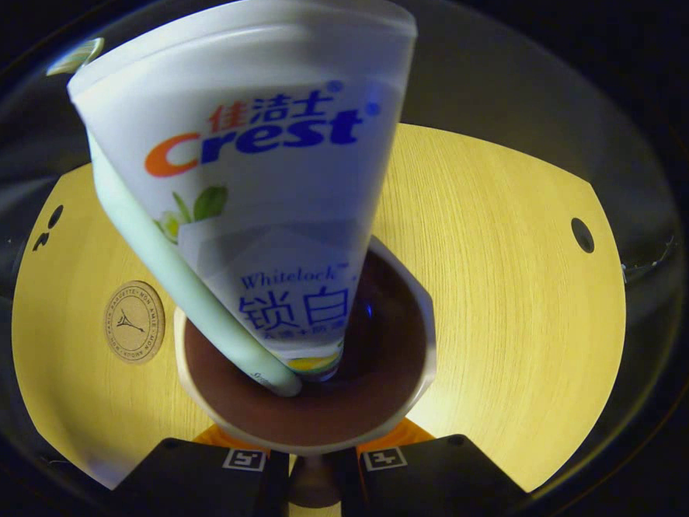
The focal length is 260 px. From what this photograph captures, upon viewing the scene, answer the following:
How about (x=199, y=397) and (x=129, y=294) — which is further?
(x=129, y=294)

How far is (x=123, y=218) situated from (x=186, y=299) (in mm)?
29

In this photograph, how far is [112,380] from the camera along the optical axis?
0.142 m

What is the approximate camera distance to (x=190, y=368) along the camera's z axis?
0.063 meters

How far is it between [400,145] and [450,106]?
89mm

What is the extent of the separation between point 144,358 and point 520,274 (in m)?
0.367

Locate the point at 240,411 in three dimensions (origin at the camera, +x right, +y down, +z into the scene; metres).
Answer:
(-0.035, 0.062, 0.068)

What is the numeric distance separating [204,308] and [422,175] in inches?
9.44

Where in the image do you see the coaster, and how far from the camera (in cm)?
(133, 333), 16.4 cm

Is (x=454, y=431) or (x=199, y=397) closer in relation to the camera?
(x=199, y=397)

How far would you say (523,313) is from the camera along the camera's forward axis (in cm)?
18.7

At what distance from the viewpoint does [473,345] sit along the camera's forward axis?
177 millimetres

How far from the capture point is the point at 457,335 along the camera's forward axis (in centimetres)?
18.0

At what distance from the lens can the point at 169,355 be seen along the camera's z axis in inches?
6.35

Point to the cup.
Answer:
[308,391]

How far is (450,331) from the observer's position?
181 mm

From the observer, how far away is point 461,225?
21.6cm

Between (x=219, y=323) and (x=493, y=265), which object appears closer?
(x=219, y=323)

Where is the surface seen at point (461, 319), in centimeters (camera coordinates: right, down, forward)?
(9.8, 5.4, 18.5)
